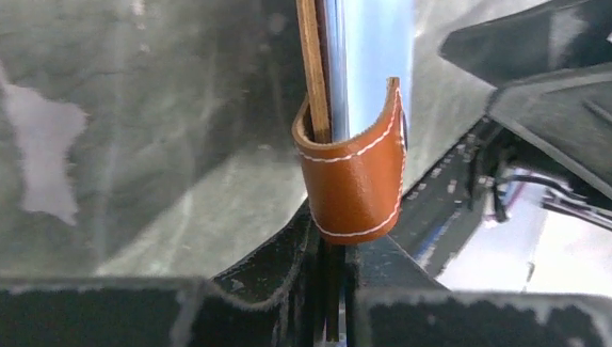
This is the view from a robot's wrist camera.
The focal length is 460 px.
(1) What is the direct line distance between the card holder at pixel (353,178) and pixel (116,215), in inches? Use a full sentence.
Solution: The estimated distance from pixel (116,215) to the card holder at pixel (353,178) is 3.3 in.
(2) how far away is pixel (116,215) from the camera in this shot
(in inches) Use a full sentence.
Solution: The depth of pixel (116,215) is 5.5 in.
(3) Give the depth of the card holder at pixel (353,178) relative to the camera. (in inches) Use a full sentence.
Solution: The estimated depth of the card holder at pixel (353,178) from the camera is 3.4 in.
(4) If I drew a straight line from pixel (74,50) to pixel (459,110), how long would it be, in inches? Use a full sentence.
Solution: Pixel (74,50) and pixel (459,110) sit about 10.2 in from each other.
(5) Which is the more faraway one, pixel (74,50) or pixel (459,110)? Use a full sentence.
Solution: Between pixel (74,50) and pixel (459,110), the one lying at greater depth is pixel (459,110).
(6) Checking: how far is pixel (447,87) from my camera right now, in inches? Use a full sentence.
Solution: Pixel (447,87) sits 11.4 in from the camera.
